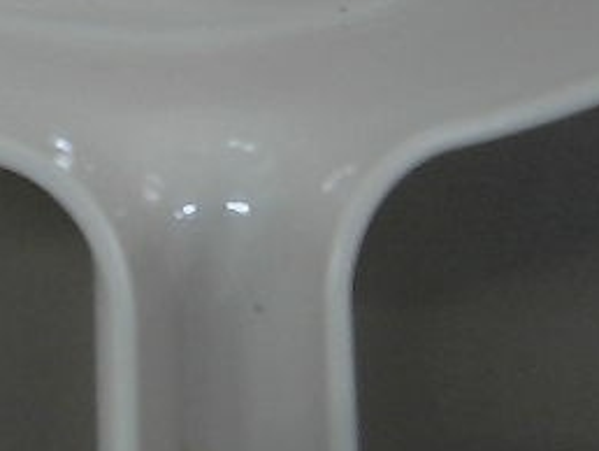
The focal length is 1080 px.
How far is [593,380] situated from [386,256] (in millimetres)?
46

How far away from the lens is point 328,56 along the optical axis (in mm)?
169

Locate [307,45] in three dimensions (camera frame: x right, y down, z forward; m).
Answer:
(0.001, -0.029, 0.172)

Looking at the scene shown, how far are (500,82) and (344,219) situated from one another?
28 millimetres

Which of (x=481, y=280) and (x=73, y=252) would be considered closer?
(x=73, y=252)

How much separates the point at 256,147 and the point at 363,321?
0.058 m

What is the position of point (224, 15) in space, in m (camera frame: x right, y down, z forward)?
(-0.012, -0.035, 0.176)

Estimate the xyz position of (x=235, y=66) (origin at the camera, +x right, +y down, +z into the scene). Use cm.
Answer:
(-1.0, -2.5, 16.6)

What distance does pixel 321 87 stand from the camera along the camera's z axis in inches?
6.28

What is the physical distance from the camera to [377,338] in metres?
0.198

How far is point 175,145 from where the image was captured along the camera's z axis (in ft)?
0.479

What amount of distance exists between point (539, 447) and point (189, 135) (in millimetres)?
100

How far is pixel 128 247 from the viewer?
0.139 meters

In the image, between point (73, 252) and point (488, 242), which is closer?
point (73, 252)

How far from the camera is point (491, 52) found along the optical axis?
0.518 ft

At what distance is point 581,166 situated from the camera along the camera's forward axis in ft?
0.664

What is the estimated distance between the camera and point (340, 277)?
14.2 cm

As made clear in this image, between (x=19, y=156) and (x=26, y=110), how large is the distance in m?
0.016

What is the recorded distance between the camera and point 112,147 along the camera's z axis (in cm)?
14.2
